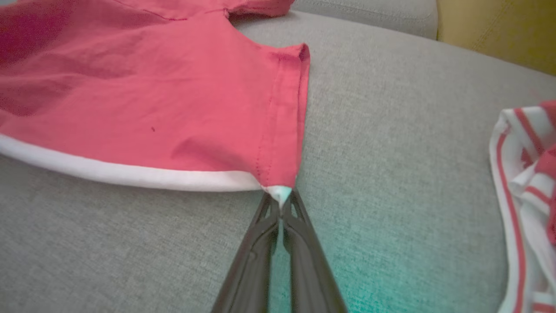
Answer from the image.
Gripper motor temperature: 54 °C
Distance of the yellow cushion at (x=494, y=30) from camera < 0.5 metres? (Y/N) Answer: Y
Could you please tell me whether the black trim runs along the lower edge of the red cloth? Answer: The trim is white.
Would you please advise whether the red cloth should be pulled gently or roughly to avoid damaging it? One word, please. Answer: Gently
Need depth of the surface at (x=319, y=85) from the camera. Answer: 0.163 metres
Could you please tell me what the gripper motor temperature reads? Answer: 54 °C
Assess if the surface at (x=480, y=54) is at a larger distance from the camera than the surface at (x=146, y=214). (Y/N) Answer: Y
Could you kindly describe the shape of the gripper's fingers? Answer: Long and tapering
